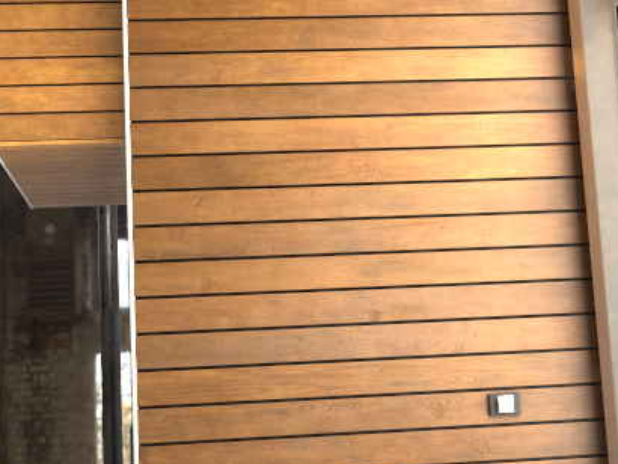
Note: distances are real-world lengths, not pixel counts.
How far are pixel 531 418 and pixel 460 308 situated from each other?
489 mm

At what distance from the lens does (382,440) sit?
4953mm

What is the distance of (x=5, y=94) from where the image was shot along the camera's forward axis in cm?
624

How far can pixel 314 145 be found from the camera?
5114mm

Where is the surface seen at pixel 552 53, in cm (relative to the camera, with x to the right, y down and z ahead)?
(97, -71, 526)

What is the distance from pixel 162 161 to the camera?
5.06m

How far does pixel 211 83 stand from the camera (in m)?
5.12

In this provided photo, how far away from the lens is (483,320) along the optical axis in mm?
5055

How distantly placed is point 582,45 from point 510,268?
0.90 meters

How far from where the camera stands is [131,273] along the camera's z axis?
498cm

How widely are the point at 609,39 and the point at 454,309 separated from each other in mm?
1200

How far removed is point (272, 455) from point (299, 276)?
669 millimetres

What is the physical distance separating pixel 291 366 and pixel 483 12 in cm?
159

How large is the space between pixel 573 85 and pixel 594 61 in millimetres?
190

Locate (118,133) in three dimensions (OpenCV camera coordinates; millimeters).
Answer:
(-888, -462, 6260)

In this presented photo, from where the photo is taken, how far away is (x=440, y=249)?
510 cm

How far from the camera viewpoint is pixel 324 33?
17.0ft

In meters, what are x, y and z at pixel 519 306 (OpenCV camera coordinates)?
(0.80, 0.28, 5.08)
